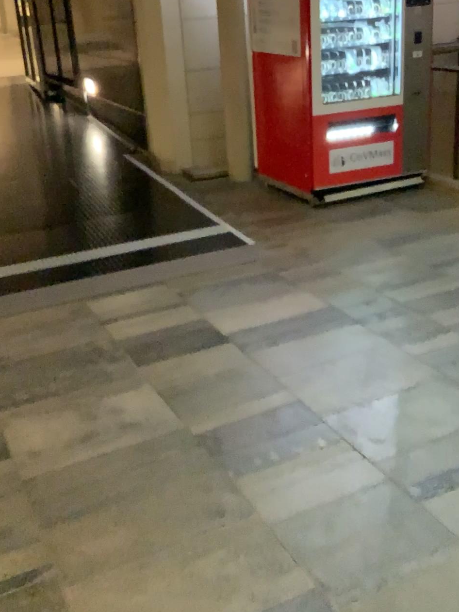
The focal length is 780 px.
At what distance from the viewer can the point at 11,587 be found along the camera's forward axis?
2223 mm

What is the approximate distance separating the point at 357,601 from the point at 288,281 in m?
2.33

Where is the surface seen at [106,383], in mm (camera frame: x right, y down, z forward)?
(-514, 322, 3308)

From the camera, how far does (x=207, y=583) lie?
2.17 meters

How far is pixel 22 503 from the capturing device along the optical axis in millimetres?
2571

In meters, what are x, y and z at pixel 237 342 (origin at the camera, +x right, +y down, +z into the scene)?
(0.04, 0.17, 3.57)

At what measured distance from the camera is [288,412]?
298 cm

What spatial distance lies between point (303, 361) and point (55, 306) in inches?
57.9

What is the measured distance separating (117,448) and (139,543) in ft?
1.77

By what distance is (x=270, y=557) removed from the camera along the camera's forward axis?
224 cm

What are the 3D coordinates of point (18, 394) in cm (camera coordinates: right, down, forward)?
(-86, 36, 326)

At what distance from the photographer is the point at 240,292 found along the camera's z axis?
13.5 feet

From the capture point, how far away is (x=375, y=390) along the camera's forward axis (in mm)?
3068

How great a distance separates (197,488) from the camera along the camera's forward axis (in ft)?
8.46

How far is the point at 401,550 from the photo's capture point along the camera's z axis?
2.22m
